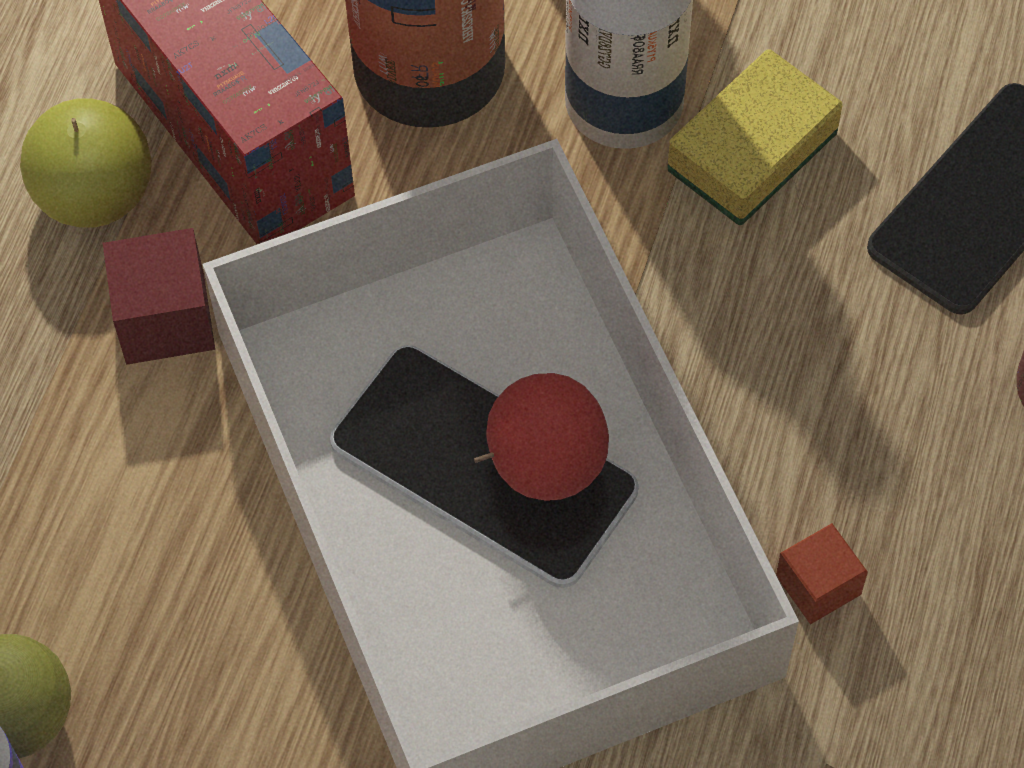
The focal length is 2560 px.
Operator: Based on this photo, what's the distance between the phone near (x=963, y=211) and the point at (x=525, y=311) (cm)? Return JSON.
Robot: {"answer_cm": 25}
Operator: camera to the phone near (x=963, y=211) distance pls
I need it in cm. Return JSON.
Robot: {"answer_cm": 142}
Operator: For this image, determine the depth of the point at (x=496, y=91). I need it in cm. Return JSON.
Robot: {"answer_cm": 147}
